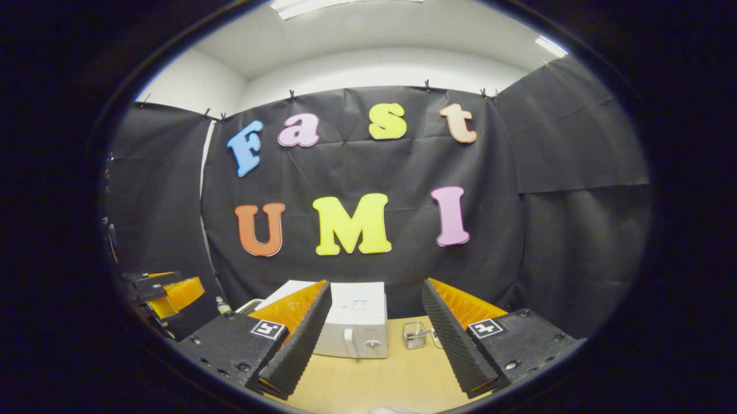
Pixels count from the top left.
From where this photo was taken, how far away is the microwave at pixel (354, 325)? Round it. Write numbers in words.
Forty centimetres.

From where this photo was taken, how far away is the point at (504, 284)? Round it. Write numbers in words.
Seventy-seven centimetres.

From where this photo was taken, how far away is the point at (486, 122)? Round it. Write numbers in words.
Seventy-nine centimetres.

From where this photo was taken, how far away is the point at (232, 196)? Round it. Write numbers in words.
Eighty centimetres.

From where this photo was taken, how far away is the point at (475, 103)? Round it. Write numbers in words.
Eighty centimetres.

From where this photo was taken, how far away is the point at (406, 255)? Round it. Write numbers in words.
Eighty-three centimetres.

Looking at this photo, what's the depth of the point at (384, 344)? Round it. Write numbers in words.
Forty centimetres.

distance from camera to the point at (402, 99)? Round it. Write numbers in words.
Eighty-four centimetres.

